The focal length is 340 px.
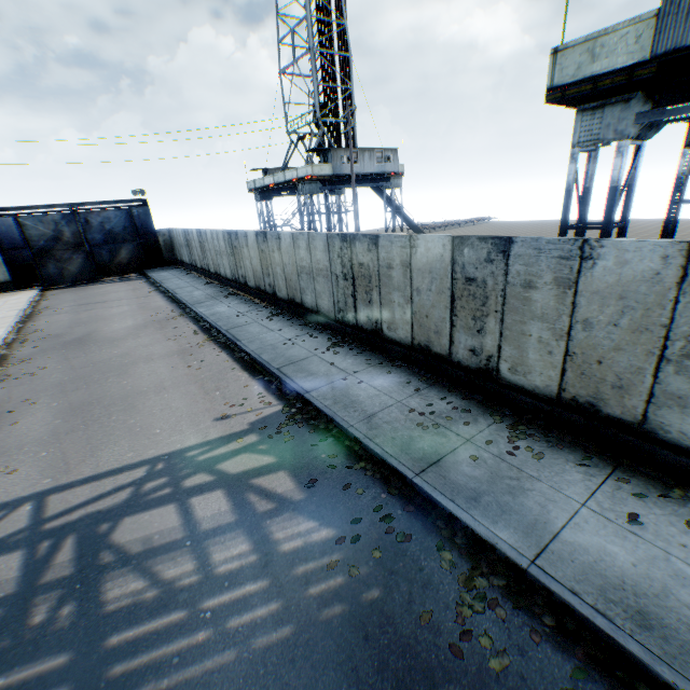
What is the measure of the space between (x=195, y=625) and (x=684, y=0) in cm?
1237

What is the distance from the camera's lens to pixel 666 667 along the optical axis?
3.24 m

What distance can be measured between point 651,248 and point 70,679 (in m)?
8.71

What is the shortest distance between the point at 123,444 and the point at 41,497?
156 cm

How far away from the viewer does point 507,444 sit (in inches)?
245

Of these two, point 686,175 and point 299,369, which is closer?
point 299,369

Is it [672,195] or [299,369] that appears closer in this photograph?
[299,369]

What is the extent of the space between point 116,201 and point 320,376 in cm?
3153

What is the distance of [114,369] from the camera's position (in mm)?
11531

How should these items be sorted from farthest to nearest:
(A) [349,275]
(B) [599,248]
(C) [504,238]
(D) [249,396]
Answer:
1. (A) [349,275]
2. (D) [249,396]
3. (C) [504,238]
4. (B) [599,248]

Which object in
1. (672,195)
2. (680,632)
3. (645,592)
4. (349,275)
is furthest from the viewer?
(672,195)

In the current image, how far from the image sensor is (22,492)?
21.2ft

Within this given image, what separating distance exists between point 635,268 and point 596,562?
12.9 feet

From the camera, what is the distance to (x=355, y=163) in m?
27.7

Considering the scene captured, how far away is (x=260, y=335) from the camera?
12750 mm

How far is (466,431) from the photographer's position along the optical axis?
666cm

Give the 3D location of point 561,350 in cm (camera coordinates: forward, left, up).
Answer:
(607, -380, -10)

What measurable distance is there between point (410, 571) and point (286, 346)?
813 centimetres

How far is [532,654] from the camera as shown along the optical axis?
3576mm

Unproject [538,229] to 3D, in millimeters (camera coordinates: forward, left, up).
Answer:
(36938, -20720, 12409)

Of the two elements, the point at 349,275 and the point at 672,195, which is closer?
the point at 349,275

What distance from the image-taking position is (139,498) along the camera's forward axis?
6.06 meters

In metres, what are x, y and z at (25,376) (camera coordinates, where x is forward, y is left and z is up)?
(11.59, 10.74, -1.07)
